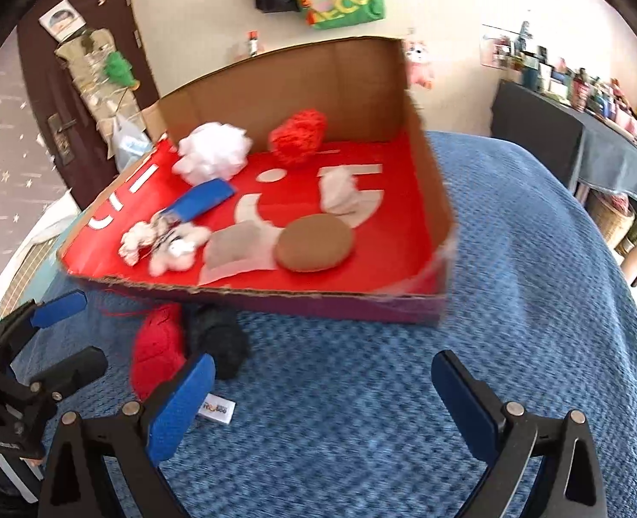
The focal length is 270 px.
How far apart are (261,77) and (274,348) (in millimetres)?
307

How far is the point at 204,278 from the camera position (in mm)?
183

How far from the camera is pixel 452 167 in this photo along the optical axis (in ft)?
0.797

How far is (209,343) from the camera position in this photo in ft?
0.395

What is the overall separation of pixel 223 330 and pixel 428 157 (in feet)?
0.471

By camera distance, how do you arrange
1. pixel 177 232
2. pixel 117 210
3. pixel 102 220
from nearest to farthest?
pixel 177 232
pixel 102 220
pixel 117 210

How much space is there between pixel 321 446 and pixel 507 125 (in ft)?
4.319

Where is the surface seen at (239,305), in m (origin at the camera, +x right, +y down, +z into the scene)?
(-0.043, 0.025, 0.136)

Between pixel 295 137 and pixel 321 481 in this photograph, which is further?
pixel 295 137

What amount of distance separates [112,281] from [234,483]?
0.157 meters

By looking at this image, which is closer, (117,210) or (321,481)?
(321,481)

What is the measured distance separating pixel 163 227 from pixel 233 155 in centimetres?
11.0

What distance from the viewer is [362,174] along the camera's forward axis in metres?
0.254

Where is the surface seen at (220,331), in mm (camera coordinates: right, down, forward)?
(-50, 36, 125)

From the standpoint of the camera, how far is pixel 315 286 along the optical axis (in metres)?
0.160

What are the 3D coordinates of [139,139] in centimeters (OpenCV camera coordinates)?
(-85.0, -58.9, 94.9)

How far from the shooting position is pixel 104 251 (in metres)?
0.233

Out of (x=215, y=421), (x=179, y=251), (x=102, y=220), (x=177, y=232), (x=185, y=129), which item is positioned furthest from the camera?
(x=185, y=129)

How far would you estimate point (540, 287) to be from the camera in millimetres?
131

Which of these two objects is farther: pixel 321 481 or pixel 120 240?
pixel 120 240

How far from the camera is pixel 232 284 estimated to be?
0.570 ft

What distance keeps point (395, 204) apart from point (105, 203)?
0.335 meters

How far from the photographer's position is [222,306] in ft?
0.438
